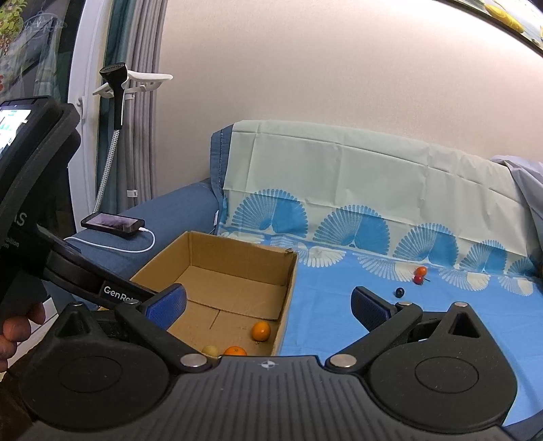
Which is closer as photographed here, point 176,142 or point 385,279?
point 385,279

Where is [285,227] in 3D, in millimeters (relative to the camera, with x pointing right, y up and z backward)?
(59, 1, -902)

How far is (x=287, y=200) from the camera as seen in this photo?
88.5 cm

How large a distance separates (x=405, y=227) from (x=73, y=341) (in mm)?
935

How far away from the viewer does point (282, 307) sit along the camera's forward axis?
0.54 metres

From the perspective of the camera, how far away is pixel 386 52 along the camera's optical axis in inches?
29.88

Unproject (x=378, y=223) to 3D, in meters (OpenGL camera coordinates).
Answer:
(0.384, 0.017, -0.831)

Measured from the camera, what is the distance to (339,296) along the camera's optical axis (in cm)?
64.0

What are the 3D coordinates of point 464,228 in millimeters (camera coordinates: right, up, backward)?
(736, -1, -747)

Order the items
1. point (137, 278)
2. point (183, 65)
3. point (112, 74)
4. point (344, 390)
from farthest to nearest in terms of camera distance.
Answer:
1. point (183, 65)
2. point (112, 74)
3. point (137, 278)
4. point (344, 390)

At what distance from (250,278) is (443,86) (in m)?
1.05

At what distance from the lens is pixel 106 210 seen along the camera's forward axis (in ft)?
3.06

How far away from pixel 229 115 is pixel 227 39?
0.38 meters

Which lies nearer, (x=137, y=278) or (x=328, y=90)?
(x=137, y=278)

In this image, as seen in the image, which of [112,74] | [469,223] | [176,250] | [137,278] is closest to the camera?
[137,278]

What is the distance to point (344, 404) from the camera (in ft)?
0.14

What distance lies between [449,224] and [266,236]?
2.275ft

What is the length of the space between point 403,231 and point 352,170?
0.932 feet

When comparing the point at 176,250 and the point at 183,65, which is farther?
the point at 183,65

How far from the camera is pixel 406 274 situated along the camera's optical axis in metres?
0.74

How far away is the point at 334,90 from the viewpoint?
2.869 feet

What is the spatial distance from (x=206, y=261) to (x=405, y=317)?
61.0cm

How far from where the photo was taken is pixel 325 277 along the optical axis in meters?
0.72
